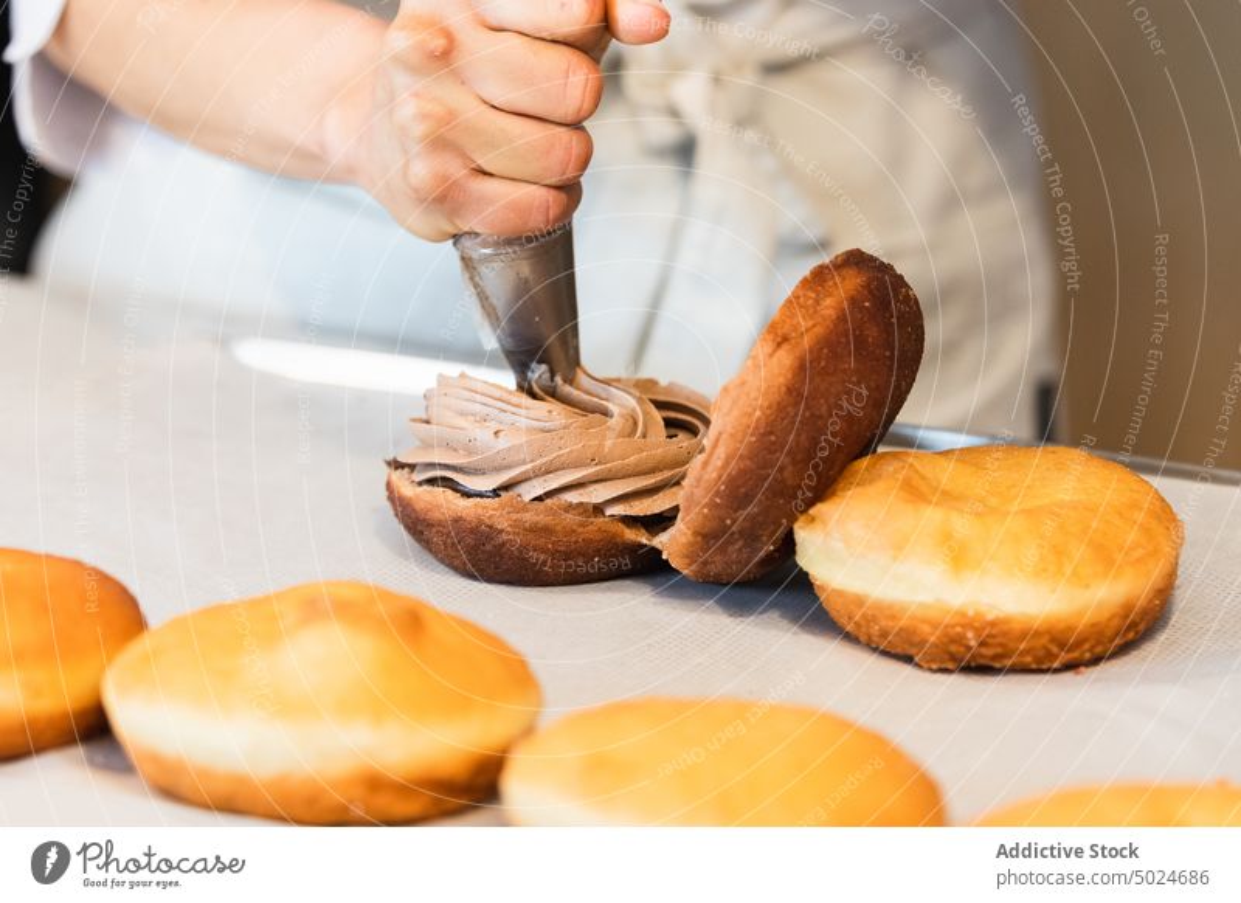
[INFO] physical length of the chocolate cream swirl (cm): 7.0
